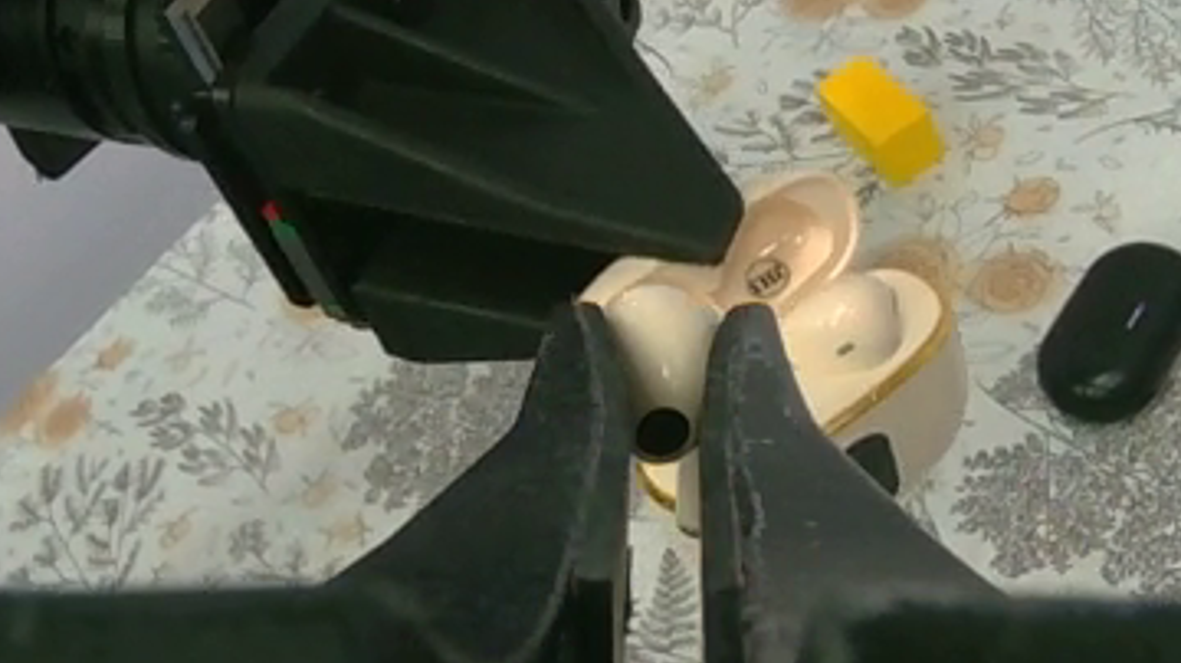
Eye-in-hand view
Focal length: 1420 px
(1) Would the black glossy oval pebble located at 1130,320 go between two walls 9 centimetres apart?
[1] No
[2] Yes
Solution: [2] Yes
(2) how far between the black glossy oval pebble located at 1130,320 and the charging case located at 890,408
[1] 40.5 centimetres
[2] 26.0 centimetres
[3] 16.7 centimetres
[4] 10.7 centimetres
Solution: [2] 26.0 centimetres
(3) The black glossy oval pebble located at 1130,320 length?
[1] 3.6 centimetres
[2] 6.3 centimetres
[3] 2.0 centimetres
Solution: [2] 6.3 centimetres
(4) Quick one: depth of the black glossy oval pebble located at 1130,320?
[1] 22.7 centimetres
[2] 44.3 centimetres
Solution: [2] 44.3 centimetres
